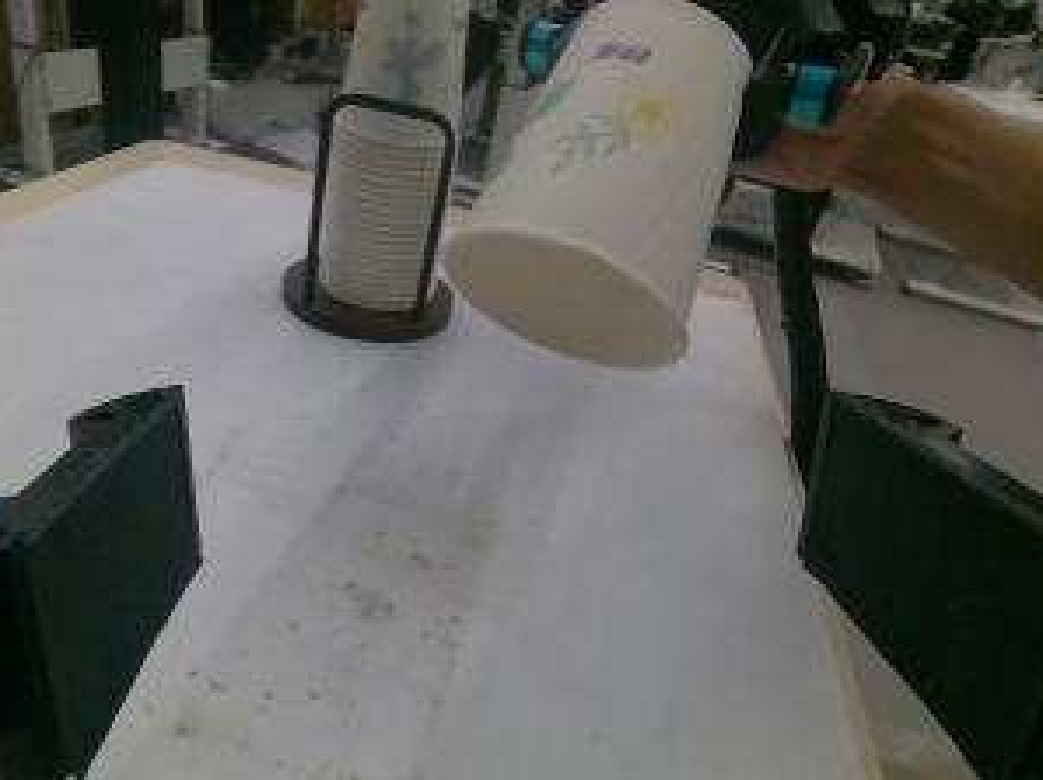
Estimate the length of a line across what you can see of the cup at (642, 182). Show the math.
Real size ≈ 5.4 cm
Endpoints: (510, 152), (718, 200)
Size in pixels = sqrt((718 - 510)^2 + (200 - 152)^2) = 213 px
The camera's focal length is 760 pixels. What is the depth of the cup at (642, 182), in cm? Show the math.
Depth = focal length * real size / size in pixels = 760 * 5.4 / 213 = 19.3 cm
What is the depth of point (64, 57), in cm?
186.5
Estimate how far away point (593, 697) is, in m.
0.26
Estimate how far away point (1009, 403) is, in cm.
211.0
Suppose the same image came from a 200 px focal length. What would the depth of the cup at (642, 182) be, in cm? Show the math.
Depth = focal length * real size / size in pixels = 200 * 5.4 / 213 = 5.1 cm
